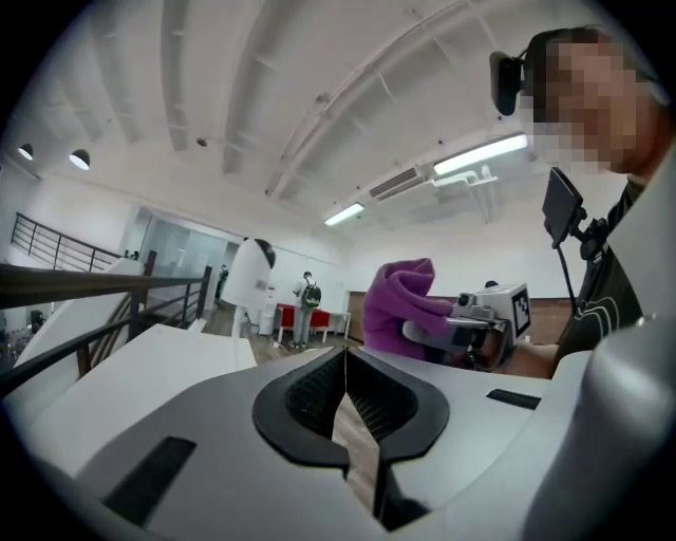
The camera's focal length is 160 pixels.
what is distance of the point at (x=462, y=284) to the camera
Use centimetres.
271.3 centimetres.
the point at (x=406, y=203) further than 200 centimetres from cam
Yes.
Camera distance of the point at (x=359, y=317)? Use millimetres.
4615 millimetres.
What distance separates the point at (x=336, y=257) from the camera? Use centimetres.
532.6 centimetres.
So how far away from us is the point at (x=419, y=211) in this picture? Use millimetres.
3348 millimetres.
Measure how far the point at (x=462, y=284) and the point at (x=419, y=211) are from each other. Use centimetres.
183.5 centimetres.
